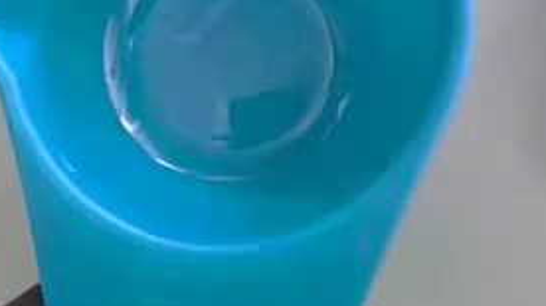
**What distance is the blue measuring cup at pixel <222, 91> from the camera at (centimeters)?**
10.2 cm

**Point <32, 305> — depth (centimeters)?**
8.7 cm

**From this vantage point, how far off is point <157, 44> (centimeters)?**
9.8 cm

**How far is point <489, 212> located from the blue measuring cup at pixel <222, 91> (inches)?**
3.1 in

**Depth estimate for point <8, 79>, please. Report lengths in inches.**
2.9 in

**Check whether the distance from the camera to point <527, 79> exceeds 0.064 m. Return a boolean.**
True

